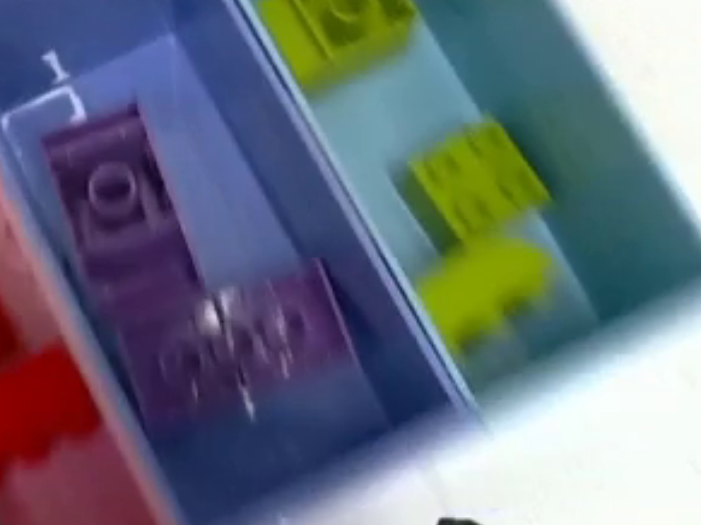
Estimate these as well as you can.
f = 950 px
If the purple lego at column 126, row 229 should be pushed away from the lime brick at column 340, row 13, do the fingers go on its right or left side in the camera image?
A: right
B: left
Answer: A
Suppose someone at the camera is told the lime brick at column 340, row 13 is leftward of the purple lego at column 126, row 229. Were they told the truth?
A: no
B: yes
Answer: A
